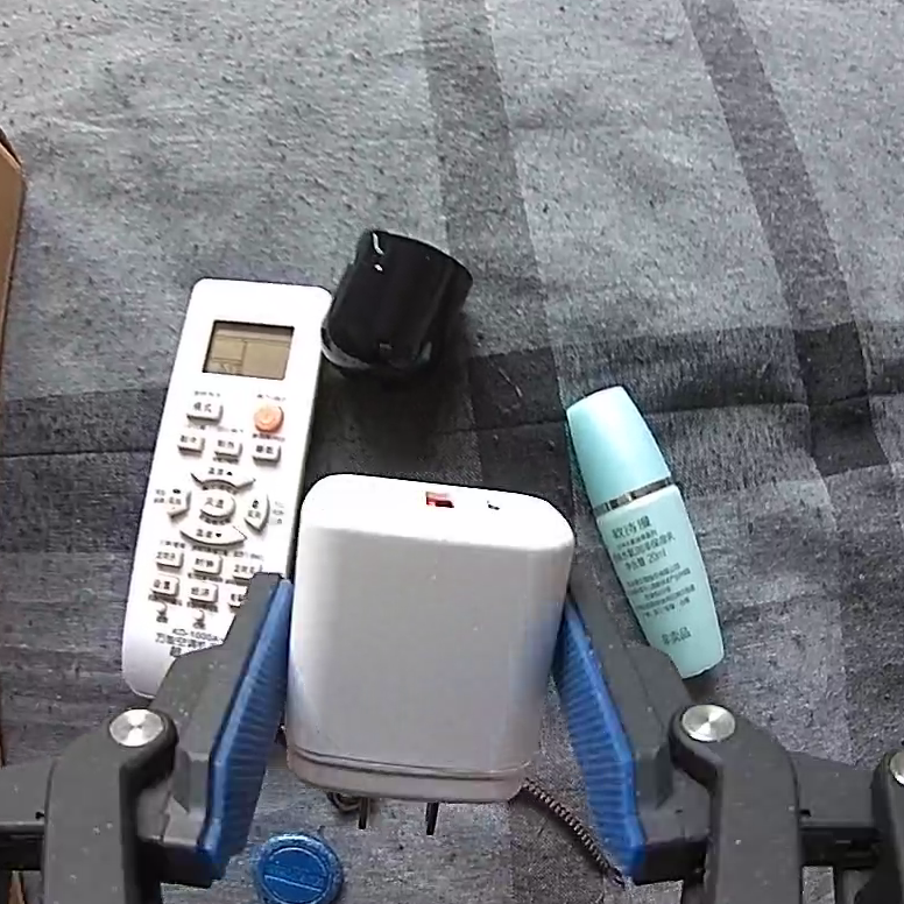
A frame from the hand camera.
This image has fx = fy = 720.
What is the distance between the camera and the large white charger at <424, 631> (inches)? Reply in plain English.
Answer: In camera coordinates, the large white charger at <424, 631> has a depth of 3.9 in.
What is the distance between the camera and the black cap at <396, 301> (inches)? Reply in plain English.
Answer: In camera coordinates, the black cap at <396, 301> has a depth of 7.9 in.
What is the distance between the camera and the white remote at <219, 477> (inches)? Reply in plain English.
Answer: In camera coordinates, the white remote at <219, 477> has a depth of 8.0 in.
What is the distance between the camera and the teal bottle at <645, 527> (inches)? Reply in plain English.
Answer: In camera coordinates, the teal bottle at <645, 527> has a depth of 7.5 in.
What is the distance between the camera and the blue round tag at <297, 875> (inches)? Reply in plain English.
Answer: In camera coordinates, the blue round tag at <297, 875> has a depth of 7.0 in.
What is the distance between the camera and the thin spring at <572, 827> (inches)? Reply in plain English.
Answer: In camera coordinates, the thin spring at <572, 827> has a depth of 7.3 in.
